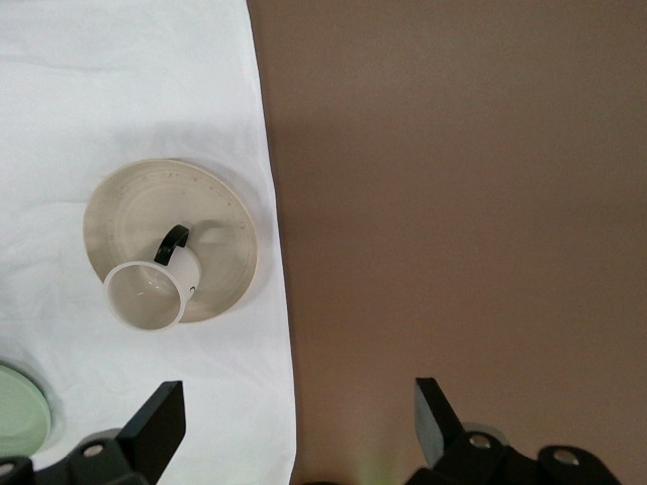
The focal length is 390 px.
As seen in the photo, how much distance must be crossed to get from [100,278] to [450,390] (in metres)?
0.539

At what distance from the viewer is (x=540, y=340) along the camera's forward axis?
575 millimetres

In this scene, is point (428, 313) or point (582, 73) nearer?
point (582, 73)

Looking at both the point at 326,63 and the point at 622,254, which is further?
the point at 622,254

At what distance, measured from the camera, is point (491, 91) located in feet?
1.499

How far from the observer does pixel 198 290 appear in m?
0.550

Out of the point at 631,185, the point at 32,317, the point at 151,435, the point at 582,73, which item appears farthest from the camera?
the point at 32,317

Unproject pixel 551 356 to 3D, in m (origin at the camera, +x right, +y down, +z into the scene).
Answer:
(0.340, 0.169, 0.585)

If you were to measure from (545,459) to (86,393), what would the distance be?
0.705 meters

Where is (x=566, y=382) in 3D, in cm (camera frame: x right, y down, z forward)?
(37.3, 21.5, 60.1)

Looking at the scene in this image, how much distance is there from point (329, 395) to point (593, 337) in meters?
0.406

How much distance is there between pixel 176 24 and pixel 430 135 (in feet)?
1.050

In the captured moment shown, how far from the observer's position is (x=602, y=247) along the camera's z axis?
20.55 inches

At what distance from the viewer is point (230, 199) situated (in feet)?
1.649

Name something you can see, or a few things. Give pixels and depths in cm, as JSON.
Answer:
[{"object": "mug", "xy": [151, 295], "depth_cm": 54.4}]

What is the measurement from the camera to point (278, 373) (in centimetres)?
60.0

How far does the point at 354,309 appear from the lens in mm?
563

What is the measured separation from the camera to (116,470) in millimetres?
95
